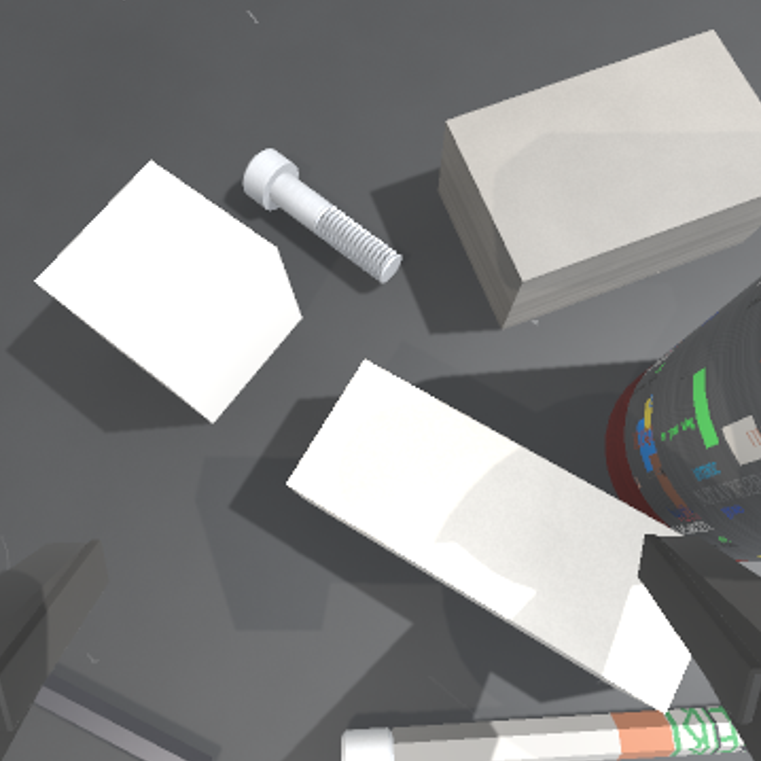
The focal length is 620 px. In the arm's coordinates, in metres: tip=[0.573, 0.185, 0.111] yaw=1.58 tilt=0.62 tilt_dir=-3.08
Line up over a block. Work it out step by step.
Block: at (497, 528)
Spot straight below the gripper: (378, 561)
Gap right in the image ≈ 0.027 m
Gap up in the image ≈ 0.007 m
Image right, in the arm's axes = (cos(yaw), sin(yaw)) = (cos(1.58), sin(1.58)) = (-0.009, 1.000)
Image up, in the arm's axes = (-sin(yaw), cos(yaw)) = (-1.000, -0.009)
Move = gap right × image right + gap up × image up = 0.027 × (-0.009, 1.000) + 0.007 × (-1.000, -0.009) = (-0.007, 0.027) m
New position = tip + move = (0.573, 0.185) + (-0.007, 0.027) = (0.566, 0.212) m
Length of the move = √((-0.007)² + 0.027²) = 0.028 m
Lined up to begin with (within 0.02 m)? 0.028 ≥ 0.02, so no
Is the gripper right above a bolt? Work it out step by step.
Bolt: at (312, 210)
Spot straight below the gripper: (378, 561)
Gap right in the image ≈ -0.018 m
Gap up in the image ≈ 0.098 m
Image right, in the arm's axes = (cos(yaw), sin(yaw)) = (cos(1.58), sin(1.58)) = (-0.009, 1.000)
Image up, in the arm's axes = (-sin(yaw), cos(yaw)) = (-1.000, -0.009)
Move = gap right × image right + gap up × image up = -0.018 × (-0.009, 1.000) + 0.098 × (-1.000, -0.009) = (-0.098, -0.019) m
New position = tip + move = (0.573, 0.185) + (-0.098, -0.019) = (0.475, 0.166) m
Length of the move = √((-0.098)² + (-0.019)²) = 0.100 m
Lined up (within 0.02 m)? 0.100 ≥ 0.02, so no
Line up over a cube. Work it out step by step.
Cube: at (179, 289)
Spot straight below the gripper: (378, 561)
Gap right in the image ≈ -0.044 m
Gap up in the image ≈ 0.060 m
Image right, in the arm's axes = (cos(yaw), sin(yaw)) = (cos(1.58), sin(1.58)) = (-0.009, 1.000)
Image up, in the arm's axes = (-sin(yaw), cos(yaw)) = (-1.000, -0.009)
Move = gap right × image right + gap up × image up = -0.044 × (-0.009, 1.000) + 0.060 × (-1.000, -0.009) = (-0.060, -0.045) m
New position = tip + move = (0.573, 0.185) + (-0.060, -0.045) = (0.513, 0.140) m
Length of the move = √((-0.060)² + (-0.045)²) = 0.075 m
Lined up to begin with (within 0.02 m)? 0.075 ≥ 0.02, so no
